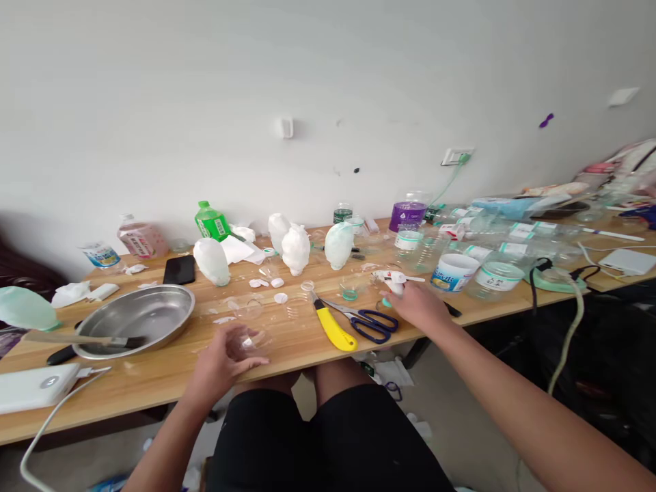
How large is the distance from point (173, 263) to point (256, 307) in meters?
0.493

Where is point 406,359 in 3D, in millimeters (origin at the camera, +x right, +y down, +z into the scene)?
(325, 644, 996)

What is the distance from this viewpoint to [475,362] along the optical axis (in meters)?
0.314

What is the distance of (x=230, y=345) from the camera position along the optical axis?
1.118ft

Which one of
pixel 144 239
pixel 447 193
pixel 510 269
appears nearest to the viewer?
pixel 510 269

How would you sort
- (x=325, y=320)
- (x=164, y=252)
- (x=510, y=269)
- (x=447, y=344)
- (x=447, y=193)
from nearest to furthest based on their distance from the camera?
(x=447, y=344), (x=325, y=320), (x=510, y=269), (x=164, y=252), (x=447, y=193)

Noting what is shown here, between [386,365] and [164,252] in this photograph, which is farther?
[386,365]

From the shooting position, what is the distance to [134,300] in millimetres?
401

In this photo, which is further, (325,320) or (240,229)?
(240,229)

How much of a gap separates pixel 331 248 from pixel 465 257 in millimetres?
265

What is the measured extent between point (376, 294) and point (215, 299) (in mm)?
378

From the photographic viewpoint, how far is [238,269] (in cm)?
58.7

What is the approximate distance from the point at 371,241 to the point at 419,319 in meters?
0.395

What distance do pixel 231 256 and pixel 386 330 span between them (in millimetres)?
476

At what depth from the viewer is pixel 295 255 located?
1.647ft

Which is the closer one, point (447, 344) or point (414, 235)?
point (447, 344)

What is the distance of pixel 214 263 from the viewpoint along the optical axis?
45.6 centimetres

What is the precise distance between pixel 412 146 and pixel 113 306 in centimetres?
104.6

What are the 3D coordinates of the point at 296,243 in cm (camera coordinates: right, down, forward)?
(-7.3, -0.9, 48.4)

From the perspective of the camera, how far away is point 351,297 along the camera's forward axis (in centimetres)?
49.6

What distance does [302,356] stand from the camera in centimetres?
37.1

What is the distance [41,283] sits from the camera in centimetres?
54.7

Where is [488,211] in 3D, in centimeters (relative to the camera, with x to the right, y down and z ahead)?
(59.1, -17.4, 92.7)
